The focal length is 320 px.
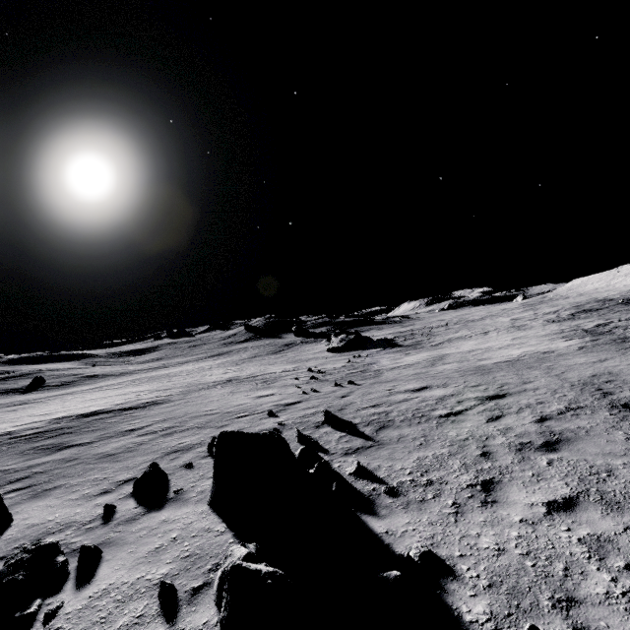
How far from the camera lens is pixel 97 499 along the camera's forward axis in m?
7.16

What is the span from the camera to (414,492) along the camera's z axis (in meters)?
5.66

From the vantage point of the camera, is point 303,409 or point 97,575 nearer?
point 97,575

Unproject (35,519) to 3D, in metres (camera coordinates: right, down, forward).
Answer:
(-5.86, 4.29, 6.61)

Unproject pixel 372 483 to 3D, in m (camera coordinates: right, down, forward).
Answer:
(1.13, 3.32, 6.19)

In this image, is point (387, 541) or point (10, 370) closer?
point (387, 541)

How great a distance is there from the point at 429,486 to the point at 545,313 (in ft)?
145

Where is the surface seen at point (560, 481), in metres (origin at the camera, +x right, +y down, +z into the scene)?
(4.17, 2.83, 5.35)

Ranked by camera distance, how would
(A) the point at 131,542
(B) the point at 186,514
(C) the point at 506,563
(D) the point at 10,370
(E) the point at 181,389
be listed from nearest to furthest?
(C) the point at 506,563 → (A) the point at 131,542 → (B) the point at 186,514 → (E) the point at 181,389 → (D) the point at 10,370

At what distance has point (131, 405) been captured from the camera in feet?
64.1

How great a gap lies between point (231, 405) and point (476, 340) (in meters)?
22.1

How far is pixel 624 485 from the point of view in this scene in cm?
500

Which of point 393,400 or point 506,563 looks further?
point 393,400

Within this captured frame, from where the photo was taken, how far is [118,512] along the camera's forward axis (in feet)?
21.1

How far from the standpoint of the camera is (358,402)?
12656mm

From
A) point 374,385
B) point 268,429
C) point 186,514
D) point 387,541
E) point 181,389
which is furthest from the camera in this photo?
point 181,389

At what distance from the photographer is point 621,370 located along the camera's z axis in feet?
37.8

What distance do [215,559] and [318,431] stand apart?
17.8 feet

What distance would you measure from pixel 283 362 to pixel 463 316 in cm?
4555

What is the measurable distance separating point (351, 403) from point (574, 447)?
7.32m

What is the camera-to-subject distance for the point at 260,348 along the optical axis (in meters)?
60.2

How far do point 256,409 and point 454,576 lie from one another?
10956 mm

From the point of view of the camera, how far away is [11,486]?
28.6ft
